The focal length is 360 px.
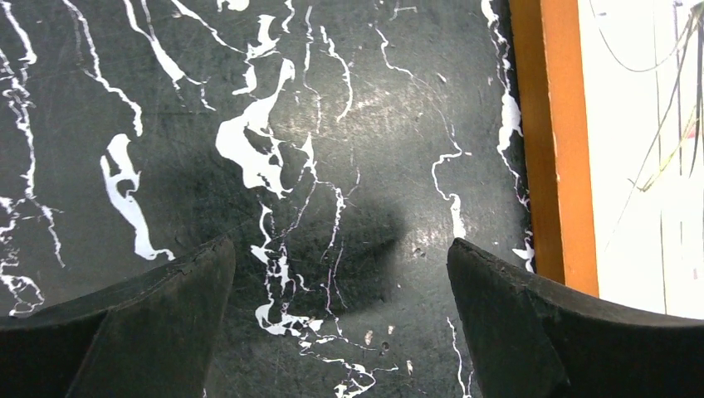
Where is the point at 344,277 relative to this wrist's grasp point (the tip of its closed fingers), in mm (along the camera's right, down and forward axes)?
(2, 17, 19)

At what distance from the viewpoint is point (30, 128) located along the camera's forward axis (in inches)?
5.30

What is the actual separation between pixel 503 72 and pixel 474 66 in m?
0.016

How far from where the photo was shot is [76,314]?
72 millimetres

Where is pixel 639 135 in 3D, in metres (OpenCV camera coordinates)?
(0.151, -0.035, 0.182)

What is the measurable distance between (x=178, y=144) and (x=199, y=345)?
80 millimetres

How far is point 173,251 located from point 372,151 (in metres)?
0.097

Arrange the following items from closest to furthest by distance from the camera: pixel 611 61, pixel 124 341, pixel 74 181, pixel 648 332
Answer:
pixel 648 332 → pixel 124 341 → pixel 74 181 → pixel 611 61

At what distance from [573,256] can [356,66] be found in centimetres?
13.8

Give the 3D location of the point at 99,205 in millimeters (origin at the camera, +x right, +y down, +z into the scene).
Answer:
(-99, 1, 143)

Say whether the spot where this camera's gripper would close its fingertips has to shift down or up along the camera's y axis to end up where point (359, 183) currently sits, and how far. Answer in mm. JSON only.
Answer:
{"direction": "up", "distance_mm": 26}

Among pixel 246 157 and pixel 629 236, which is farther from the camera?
pixel 629 236

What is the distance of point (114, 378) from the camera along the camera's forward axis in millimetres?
73

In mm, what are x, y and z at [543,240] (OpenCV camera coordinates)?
(101, 19, 183)

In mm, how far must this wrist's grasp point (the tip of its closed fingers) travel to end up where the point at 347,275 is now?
26

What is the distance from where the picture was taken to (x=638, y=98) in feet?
0.590

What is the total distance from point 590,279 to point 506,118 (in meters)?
0.091

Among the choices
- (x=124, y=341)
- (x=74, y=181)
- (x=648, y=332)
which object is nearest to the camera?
(x=648, y=332)

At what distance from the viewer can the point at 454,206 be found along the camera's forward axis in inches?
6.95

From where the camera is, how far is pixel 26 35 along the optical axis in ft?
0.430

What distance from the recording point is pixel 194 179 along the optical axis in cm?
15.0

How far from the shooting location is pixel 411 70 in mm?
164

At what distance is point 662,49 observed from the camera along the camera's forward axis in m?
0.179

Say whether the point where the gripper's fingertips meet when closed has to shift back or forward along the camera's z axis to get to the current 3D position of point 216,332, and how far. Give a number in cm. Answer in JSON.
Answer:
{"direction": "back", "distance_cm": 1.9}

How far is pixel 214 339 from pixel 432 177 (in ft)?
0.383

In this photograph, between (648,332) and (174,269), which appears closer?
(648,332)

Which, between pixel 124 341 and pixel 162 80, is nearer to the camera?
pixel 124 341
